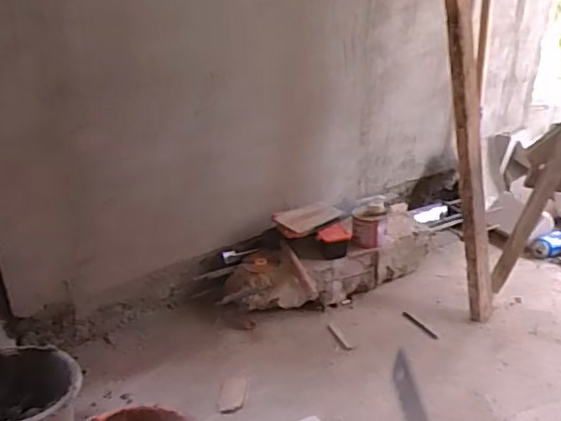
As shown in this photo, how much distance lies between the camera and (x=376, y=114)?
1.785m

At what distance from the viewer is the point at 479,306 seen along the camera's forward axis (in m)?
1.471

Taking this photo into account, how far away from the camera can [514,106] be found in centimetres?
223.5

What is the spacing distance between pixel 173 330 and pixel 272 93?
658 millimetres

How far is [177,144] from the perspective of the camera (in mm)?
1430

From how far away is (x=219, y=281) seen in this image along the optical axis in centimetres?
156.0

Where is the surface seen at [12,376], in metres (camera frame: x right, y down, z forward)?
(-0.542, 0.336, 1.127)

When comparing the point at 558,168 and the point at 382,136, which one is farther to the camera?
the point at 382,136

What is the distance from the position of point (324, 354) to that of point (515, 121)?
1.382 m

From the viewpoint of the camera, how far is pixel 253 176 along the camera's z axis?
1554 millimetres

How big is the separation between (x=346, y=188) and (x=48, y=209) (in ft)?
2.879

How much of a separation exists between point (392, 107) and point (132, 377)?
1.105m

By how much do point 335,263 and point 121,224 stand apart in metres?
0.563

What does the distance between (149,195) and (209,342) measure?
39.2 cm

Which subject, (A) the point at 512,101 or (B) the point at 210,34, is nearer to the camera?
(B) the point at 210,34

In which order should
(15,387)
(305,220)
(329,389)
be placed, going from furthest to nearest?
(305,220) → (329,389) → (15,387)

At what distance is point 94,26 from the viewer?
4.113 feet

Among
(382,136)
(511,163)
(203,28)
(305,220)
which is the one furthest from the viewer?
(511,163)

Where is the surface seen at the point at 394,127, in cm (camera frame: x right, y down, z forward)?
(36.0, -25.8, 185.3)

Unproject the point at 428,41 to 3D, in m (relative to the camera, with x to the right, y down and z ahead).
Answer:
(0.453, -0.512, 1.816)

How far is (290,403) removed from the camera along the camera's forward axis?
3.993 feet

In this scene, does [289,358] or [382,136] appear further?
[382,136]

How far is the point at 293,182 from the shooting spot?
1.646m
